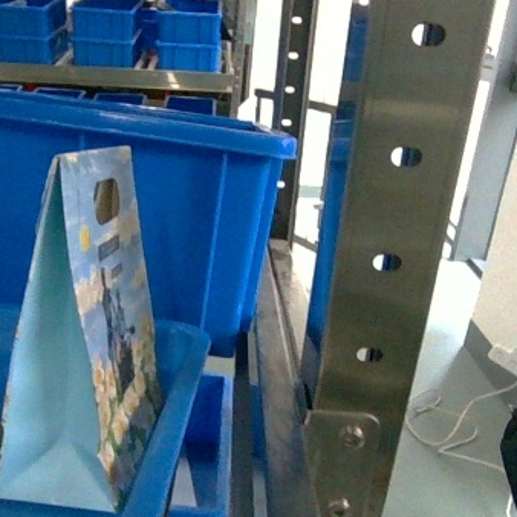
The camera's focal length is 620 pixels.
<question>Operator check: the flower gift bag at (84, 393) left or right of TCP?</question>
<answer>left</answer>
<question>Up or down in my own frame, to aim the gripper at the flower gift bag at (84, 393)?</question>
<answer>down</answer>
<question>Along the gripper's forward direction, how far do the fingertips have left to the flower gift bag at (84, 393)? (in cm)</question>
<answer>around 12.2 cm</answer>
